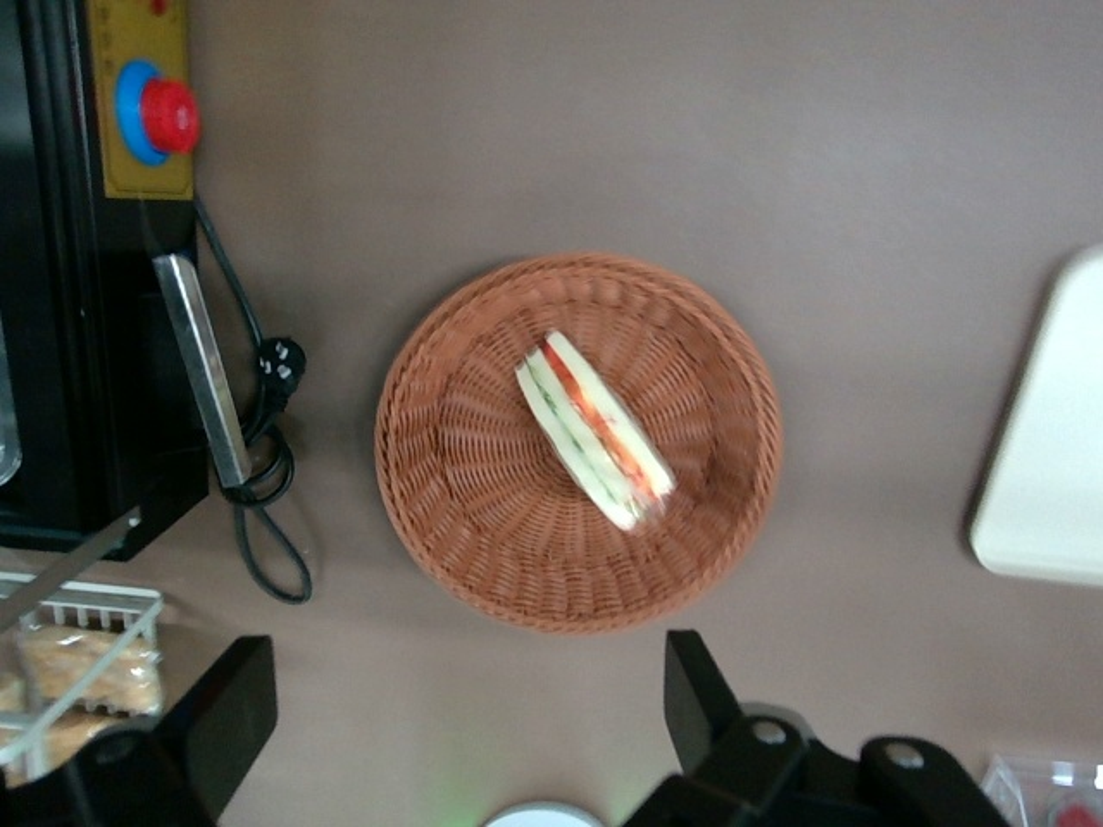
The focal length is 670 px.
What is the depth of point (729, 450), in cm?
51.1
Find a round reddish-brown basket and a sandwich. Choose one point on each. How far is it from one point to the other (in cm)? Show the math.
Round reddish-brown basket: pixel (467, 500), depth ≈ 53.8 cm
Sandwich: pixel (590, 433), depth ≈ 43.9 cm
Offset across the image ≈ 10.9 cm
Depth offset = 53.8 - 43.9 = 9.9 cm
Total distance = √(offset across the image² + depth offset²) = √(10.9² + 9.9²) = 14.7 cm
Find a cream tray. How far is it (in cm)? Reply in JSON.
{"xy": [1052, 485], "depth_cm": 54.8}
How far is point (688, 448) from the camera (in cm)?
52.5
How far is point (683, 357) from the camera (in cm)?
50.4
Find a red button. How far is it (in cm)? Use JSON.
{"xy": [174, 118], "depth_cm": 39.8}
